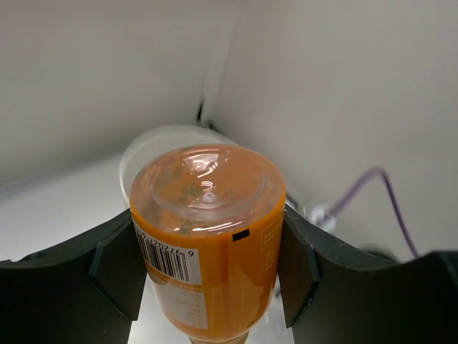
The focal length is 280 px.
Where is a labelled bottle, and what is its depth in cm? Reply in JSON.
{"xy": [207, 203], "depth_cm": 10.0}
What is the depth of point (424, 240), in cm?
58.1
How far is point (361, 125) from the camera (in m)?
0.58
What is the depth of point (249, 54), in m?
0.72
